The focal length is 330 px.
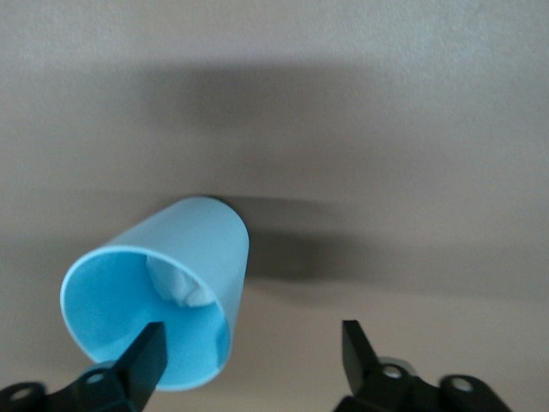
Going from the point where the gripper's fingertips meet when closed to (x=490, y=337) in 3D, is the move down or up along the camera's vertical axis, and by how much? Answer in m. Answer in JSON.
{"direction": "down", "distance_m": 0.025}

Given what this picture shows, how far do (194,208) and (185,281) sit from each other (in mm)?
50

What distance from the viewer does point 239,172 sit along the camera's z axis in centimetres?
19.4

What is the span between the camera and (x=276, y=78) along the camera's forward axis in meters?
0.171

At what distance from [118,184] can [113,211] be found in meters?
0.021

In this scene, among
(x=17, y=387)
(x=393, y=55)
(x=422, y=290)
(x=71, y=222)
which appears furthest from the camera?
(x=71, y=222)

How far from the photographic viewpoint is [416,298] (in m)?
0.210

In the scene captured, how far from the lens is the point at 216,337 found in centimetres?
17.4

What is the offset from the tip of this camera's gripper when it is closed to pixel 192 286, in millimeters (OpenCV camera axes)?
(-41, -11, 42)

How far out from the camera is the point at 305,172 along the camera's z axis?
7.40 inches

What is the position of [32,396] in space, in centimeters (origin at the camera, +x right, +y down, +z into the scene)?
(-7.1, 5.5, 9.6)

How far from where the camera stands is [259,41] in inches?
6.49

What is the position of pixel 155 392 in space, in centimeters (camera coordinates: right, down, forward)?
(-10.6, 16.2, 28.7)

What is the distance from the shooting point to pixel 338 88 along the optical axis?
0.168 metres

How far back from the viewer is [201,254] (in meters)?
0.148

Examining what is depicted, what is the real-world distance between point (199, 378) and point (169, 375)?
0.020 metres

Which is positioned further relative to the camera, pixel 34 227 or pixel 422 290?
pixel 34 227

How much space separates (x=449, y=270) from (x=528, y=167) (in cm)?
7.0

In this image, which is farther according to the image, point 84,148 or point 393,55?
point 84,148

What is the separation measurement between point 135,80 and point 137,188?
6.5cm

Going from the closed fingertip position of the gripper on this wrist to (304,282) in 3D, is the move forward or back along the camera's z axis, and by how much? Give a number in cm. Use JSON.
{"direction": "forward", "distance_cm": 5.4}

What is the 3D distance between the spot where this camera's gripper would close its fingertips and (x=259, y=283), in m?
0.061

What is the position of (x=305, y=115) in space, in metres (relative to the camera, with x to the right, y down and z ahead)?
(0.015, -0.049, 0.176)

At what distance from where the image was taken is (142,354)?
12.5 cm

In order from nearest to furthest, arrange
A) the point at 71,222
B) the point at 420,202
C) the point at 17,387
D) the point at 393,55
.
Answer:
1. the point at 17,387
2. the point at 393,55
3. the point at 420,202
4. the point at 71,222

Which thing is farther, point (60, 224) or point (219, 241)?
point (60, 224)

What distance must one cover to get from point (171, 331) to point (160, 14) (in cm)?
17.1
